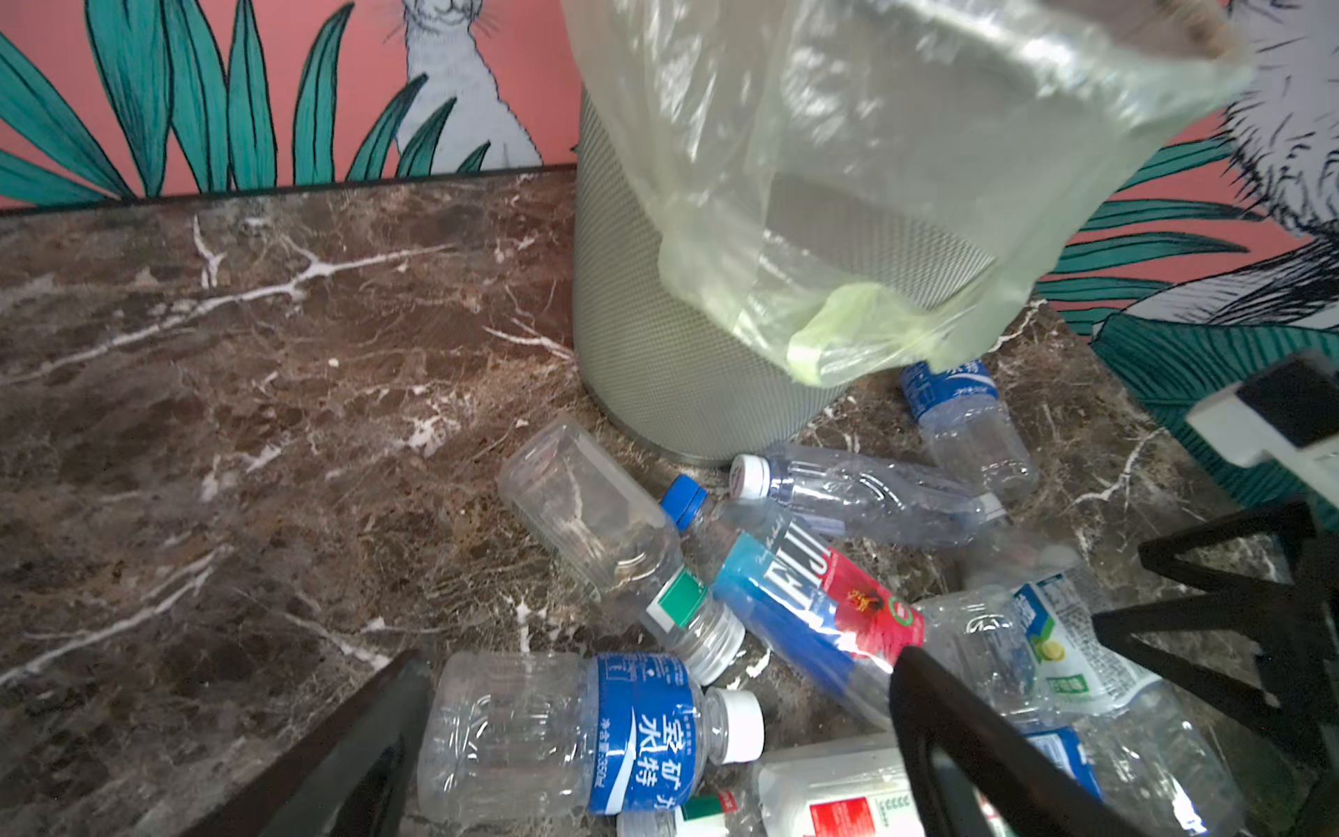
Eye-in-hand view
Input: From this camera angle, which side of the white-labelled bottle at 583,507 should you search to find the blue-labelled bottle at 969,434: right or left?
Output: right
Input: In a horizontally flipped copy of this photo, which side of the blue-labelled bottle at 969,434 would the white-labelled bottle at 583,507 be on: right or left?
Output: right
